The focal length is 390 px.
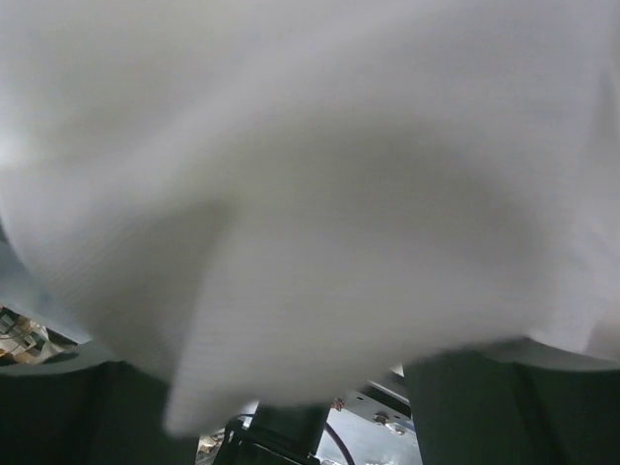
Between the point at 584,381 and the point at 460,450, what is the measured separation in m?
0.048

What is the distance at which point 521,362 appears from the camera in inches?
2.57

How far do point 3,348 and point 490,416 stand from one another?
119.9cm

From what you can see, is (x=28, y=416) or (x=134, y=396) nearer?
(x=28, y=416)

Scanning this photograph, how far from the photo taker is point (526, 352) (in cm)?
7.3

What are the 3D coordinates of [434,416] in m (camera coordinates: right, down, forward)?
(0.033, 0.048, 0.100)

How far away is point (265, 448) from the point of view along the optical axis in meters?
0.290

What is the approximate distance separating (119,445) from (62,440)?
0.015 metres

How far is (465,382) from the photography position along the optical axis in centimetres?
7.9

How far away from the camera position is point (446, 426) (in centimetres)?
9.1

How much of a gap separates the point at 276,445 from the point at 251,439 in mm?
22

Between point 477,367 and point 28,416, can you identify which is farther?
point 477,367

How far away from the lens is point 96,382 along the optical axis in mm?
60

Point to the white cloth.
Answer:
(309, 192)

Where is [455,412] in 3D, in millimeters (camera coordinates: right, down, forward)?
(32, 40, 84)

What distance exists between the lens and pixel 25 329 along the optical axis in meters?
0.918

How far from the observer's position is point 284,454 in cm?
29.4
